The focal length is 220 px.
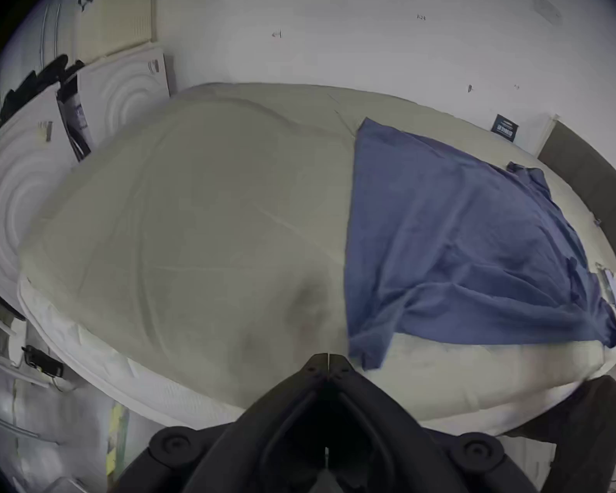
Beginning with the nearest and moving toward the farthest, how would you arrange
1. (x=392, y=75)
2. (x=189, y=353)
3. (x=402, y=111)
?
(x=189, y=353)
(x=402, y=111)
(x=392, y=75)

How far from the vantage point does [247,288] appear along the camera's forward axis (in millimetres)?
202

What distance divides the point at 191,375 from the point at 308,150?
35.2 cm

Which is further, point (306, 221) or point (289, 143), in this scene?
point (289, 143)

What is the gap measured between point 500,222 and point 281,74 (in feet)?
3.683

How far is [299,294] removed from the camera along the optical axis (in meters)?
0.202

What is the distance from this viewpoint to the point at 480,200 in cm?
30.1

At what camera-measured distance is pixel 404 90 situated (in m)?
0.840

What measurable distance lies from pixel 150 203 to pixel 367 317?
0.332 metres

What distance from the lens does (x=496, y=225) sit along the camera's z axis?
0.269 m

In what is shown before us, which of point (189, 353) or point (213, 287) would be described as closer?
point (189, 353)

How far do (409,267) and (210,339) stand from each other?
21.3 cm

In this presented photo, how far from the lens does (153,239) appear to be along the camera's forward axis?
0.235 metres

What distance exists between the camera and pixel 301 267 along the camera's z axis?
0.710ft

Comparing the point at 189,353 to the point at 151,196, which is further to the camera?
the point at 151,196

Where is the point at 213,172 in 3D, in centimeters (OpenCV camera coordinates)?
(-14.6, -11.5, 31.1)

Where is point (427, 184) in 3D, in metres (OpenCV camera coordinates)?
(0.190, -0.103, 0.312)

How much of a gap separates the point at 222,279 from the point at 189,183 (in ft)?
0.599

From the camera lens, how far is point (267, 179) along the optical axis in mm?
297

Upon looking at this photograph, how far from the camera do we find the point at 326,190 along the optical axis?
0.286m

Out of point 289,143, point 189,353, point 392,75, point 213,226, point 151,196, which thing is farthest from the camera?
point 392,75

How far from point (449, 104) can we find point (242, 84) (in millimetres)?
1021

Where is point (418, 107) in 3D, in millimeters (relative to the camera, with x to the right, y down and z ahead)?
(455, -617, 753)
